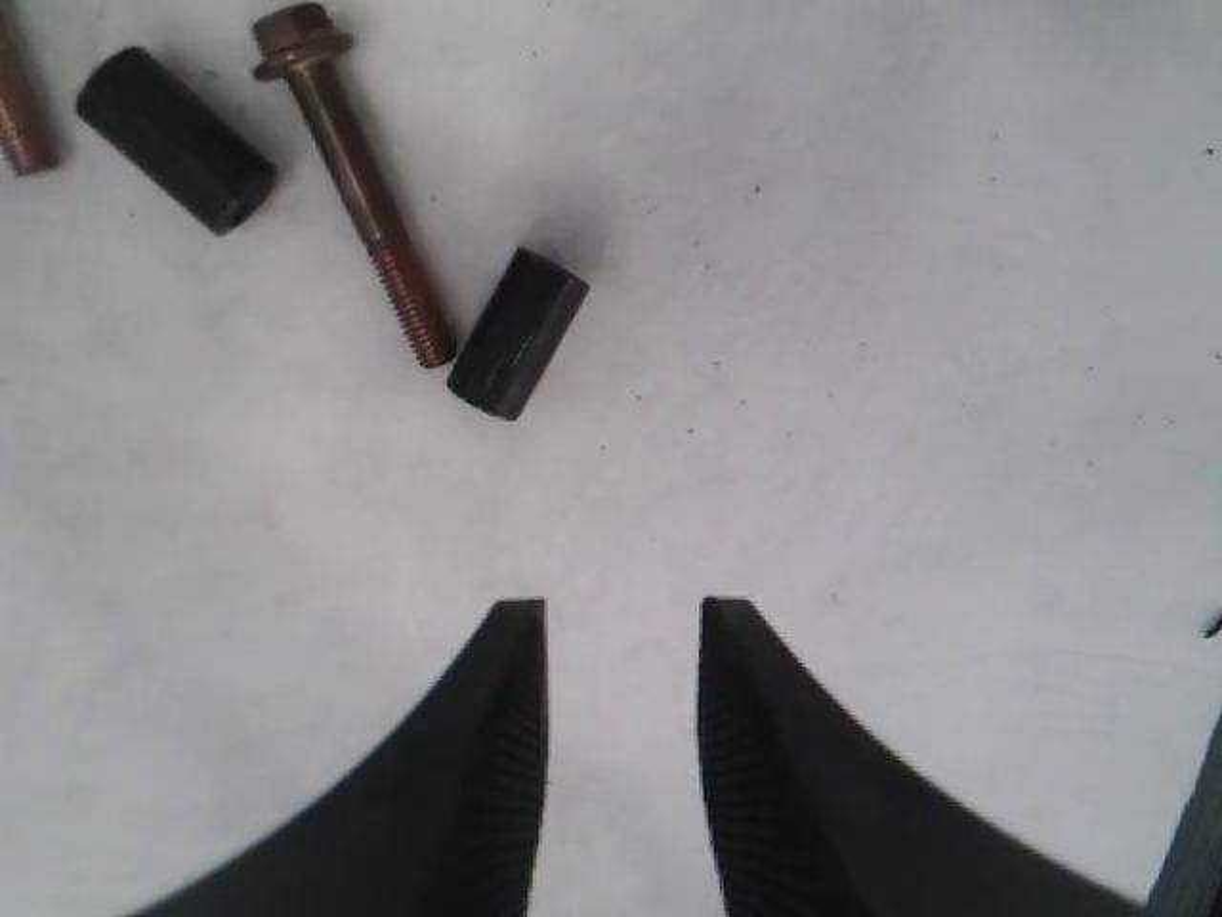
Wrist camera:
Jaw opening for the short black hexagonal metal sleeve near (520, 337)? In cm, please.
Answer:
1.7 centimetres.
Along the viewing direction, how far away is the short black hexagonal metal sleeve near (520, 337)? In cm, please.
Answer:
19.7 centimetres.
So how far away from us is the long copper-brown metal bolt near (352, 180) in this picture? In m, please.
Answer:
0.190 metres.
